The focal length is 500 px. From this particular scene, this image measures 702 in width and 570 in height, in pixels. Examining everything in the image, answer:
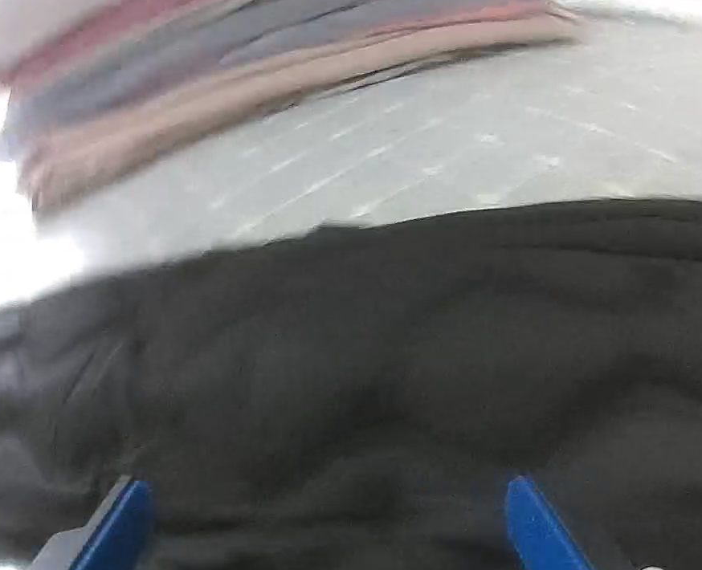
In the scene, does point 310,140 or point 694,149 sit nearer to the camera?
point 694,149

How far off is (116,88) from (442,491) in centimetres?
68.1

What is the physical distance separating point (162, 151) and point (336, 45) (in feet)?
0.910

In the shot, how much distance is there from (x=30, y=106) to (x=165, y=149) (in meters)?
0.245

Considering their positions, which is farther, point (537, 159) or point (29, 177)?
point (29, 177)

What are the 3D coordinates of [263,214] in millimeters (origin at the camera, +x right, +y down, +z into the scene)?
(-79, -65, 448)

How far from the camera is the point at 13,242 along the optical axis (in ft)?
2.184

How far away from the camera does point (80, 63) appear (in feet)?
1.906

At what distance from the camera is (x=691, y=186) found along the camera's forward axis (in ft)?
1.059

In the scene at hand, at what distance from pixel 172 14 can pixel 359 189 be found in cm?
40.0

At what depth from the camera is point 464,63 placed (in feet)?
2.029

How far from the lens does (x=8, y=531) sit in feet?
0.699

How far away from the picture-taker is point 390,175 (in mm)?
433

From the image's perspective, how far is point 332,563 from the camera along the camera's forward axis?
17.7 cm

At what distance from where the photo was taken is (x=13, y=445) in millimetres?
267

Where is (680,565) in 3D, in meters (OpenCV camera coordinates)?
(0.131, 0.102, 0.138)

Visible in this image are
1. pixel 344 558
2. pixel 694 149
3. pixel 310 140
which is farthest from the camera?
pixel 310 140

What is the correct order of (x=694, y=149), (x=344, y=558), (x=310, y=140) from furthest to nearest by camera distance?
1. (x=310, y=140)
2. (x=694, y=149)
3. (x=344, y=558)

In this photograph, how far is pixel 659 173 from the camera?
1.128ft

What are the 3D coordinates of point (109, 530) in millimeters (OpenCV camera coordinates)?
(-50, 49, 84)

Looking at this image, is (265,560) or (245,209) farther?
(245,209)

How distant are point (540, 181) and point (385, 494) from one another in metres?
0.279

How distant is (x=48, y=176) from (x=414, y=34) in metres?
0.563
